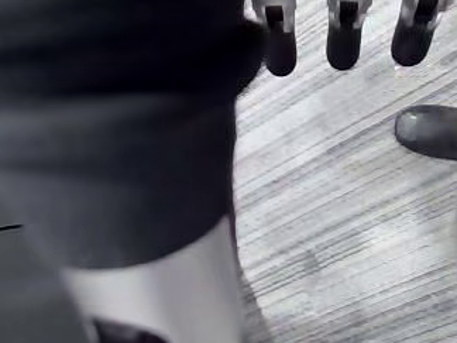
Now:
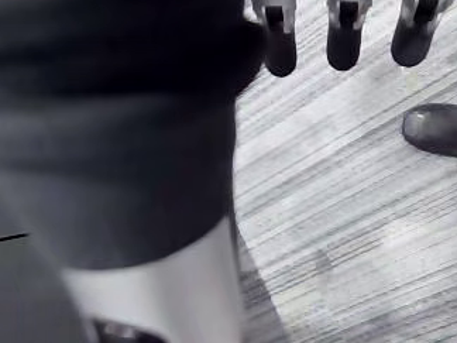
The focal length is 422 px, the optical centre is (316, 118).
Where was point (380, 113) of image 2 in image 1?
[372, 113]
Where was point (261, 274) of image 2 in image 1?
[247, 275]
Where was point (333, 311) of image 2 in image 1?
[320, 313]
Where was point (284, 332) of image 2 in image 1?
[269, 335]
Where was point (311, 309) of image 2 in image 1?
[297, 311]
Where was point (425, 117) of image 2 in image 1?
[417, 119]
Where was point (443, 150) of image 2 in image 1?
[434, 152]
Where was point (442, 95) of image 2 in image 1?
[435, 96]
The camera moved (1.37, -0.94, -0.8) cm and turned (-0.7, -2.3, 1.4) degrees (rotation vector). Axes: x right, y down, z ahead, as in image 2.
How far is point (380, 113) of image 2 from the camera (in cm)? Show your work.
Same point in image 1: (372, 113)
Lens distortion: small
Corrected for the turn = (372, 113) rotated by (0.7, 2.3, -1.4) degrees = (389, 106)
Parallax in x = 389 - 380 = 9 px, too small to triangulate
Estimated depth ~ 64.5 cm
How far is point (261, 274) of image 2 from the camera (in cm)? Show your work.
Same point in image 1: (247, 275)
Lens distortion: small
Corrected for the turn = (247, 275) rotated by (0.7, 2.3, -1.4) degrees = (268, 270)
Parallax in x = 268 - 261 = 7 px, too small to triangulate
Estimated depth ~ 73.0 cm
